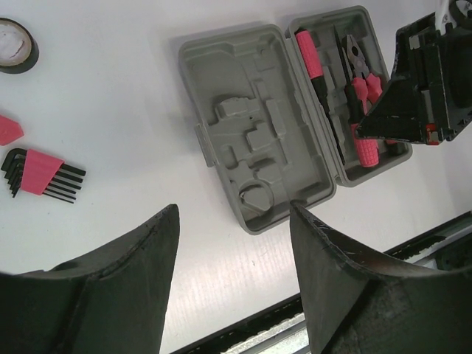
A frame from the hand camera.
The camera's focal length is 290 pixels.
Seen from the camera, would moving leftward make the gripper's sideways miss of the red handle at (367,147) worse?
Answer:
yes
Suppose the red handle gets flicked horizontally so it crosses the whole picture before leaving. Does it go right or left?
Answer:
left
